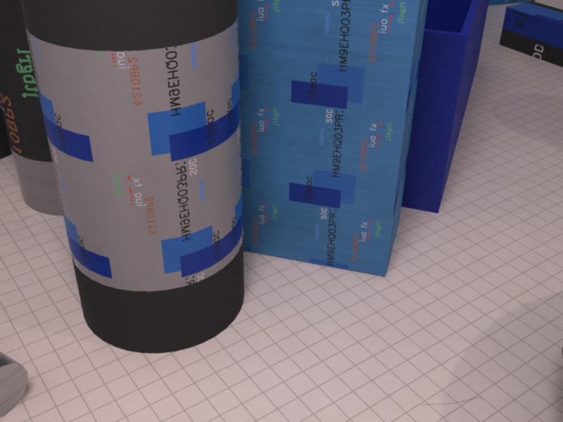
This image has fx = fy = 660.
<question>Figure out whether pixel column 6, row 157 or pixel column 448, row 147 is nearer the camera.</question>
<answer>pixel column 448, row 147</answer>
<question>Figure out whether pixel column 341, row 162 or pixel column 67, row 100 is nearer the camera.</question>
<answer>pixel column 67, row 100</answer>
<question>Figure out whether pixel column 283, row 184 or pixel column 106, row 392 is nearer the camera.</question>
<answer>pixel column 106, row 392</answer>
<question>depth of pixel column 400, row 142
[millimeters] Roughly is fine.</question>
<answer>335 mm</answer>
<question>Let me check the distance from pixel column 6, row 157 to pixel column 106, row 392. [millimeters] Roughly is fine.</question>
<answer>261 mm</answer>
